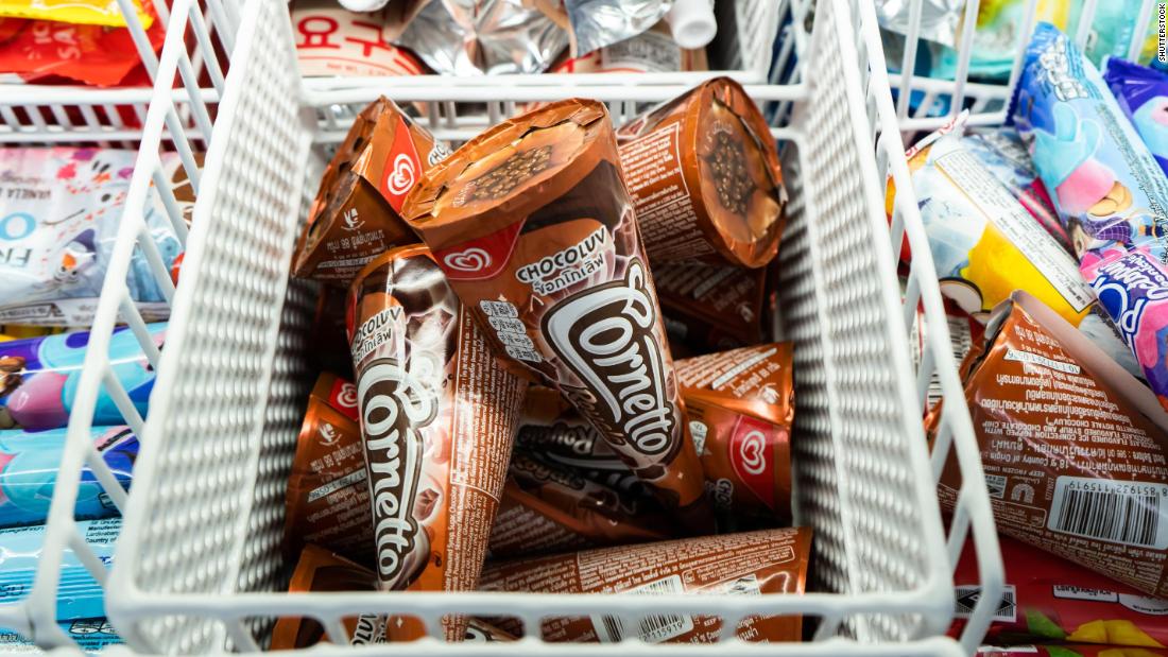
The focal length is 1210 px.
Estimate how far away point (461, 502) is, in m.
0.42
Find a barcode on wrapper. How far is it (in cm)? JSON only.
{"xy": [650, 622], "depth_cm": 42.5}
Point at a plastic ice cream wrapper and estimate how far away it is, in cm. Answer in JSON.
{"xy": [565, 281], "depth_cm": 39.5}
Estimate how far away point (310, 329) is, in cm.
50.8
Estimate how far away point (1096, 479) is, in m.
0.45
